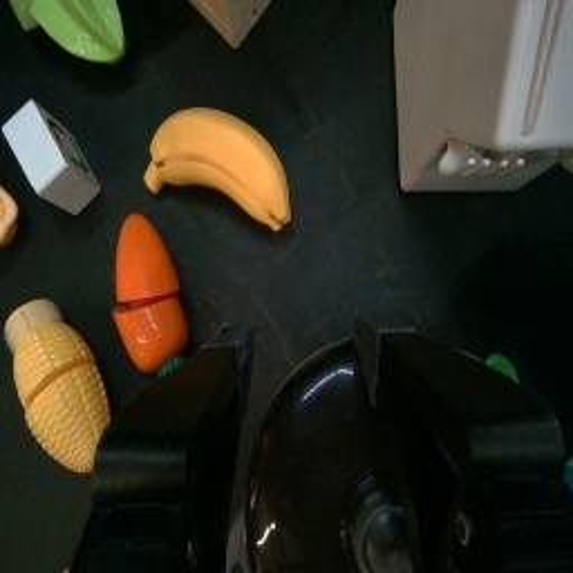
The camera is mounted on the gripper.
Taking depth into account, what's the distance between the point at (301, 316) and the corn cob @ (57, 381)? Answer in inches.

~5.5 in

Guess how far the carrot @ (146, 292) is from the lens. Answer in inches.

~7.7 in

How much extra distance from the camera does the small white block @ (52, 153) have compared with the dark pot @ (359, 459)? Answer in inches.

~1.8 in

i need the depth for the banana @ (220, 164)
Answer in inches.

~8.1 in

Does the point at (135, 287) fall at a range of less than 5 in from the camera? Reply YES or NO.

NO

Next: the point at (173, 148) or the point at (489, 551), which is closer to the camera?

The point at (489, 551)

